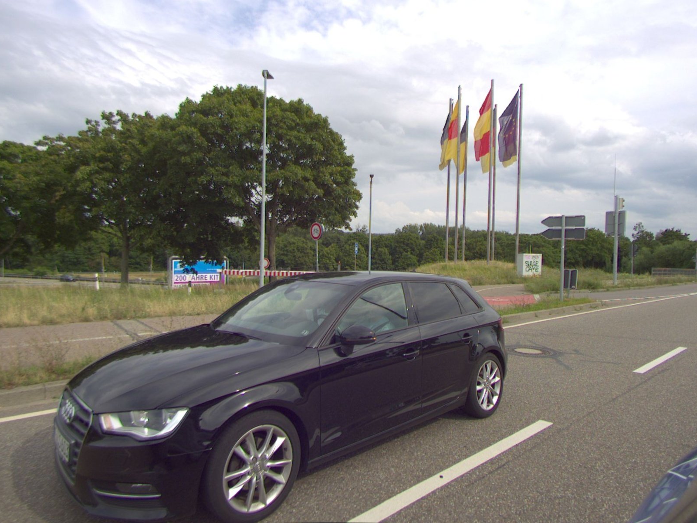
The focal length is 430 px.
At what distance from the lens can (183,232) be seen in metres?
28.1

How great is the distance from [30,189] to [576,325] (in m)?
38.1

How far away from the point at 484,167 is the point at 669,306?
41.2 metres

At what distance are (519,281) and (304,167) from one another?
1745 centimetres

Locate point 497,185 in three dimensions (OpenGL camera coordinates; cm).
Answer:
(1575, 782, -4629)

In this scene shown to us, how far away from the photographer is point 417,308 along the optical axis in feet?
16.1

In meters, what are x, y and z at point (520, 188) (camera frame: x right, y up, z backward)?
(18.23, 7.46, -46.41)

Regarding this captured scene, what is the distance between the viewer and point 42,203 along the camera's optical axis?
32055 millimetres

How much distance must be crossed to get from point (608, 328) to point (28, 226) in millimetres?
40590

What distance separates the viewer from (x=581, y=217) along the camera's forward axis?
1615 centimetres

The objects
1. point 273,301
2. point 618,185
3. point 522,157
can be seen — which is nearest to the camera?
point 273,301

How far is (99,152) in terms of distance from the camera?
86.5 ft

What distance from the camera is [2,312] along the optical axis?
788cm

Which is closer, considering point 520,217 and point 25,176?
point 25,176

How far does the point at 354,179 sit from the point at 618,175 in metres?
18.7

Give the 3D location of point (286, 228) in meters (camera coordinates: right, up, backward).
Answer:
(-4.93, 2.52, -34.13)

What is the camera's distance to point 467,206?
53.3m

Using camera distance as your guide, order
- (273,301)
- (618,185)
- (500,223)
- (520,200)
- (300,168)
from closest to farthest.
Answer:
(273,301)
(300,168)
(618,185)
(520,200)
(500,223)

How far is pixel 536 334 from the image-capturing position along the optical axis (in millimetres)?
9129

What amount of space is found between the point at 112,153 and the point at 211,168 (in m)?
7.96

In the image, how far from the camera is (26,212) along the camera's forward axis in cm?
3184

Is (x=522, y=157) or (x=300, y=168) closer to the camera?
(x=300, y=168)

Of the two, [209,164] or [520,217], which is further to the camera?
[520,217]
